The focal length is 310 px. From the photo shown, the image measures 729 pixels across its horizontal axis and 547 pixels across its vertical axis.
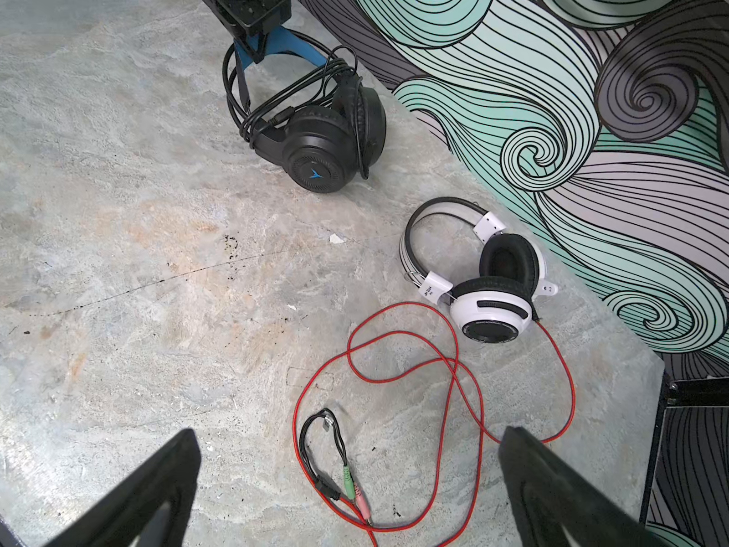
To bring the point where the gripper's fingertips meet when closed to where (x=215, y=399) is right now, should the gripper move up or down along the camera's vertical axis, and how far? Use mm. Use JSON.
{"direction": "down", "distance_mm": 75}

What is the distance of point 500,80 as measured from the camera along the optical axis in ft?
1.65

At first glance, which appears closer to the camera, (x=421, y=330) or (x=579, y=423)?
(x=421, y=330)

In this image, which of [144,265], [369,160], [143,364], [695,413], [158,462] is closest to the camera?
[158,462]

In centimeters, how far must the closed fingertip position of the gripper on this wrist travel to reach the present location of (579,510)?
5.7

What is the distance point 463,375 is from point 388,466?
5.93 inches

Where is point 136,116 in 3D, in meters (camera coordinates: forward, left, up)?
(0.396, 0.307, 0.198)

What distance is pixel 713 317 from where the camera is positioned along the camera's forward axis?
51.1cm

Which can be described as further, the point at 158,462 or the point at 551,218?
the point at 551,218

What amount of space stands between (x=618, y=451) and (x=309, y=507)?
1.505 ft

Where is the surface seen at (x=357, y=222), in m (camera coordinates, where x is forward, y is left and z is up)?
(0.461, 0.010, 0.072)

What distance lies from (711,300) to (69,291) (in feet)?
2.83

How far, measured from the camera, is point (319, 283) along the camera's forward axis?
1.327ft

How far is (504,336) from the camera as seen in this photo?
1.326 feet

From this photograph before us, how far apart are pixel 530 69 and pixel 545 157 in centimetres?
13.1

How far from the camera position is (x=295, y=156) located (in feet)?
1.25

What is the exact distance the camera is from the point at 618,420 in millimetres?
498

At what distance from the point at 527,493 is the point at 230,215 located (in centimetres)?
39.8

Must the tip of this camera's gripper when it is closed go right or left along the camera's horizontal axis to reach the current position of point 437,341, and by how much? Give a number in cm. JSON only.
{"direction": "right", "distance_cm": 10.7}

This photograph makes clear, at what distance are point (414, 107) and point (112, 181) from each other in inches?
20.33

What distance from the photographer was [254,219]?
1.324 ft

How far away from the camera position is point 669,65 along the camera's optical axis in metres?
0.39

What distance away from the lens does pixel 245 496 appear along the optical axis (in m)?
0.30

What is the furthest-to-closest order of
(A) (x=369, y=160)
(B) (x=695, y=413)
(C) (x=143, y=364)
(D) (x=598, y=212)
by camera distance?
(B) (x=695, y=413) → (D) (x=598, y=212) → (A) (x=369, y=160) → (C) (x=143, y=364)

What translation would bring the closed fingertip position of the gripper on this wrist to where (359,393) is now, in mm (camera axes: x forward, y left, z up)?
(278, 1, -85)

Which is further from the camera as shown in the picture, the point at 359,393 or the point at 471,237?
the point at 471,237

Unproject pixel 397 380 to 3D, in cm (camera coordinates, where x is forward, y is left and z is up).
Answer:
(39.6, -4.2, -12.7)
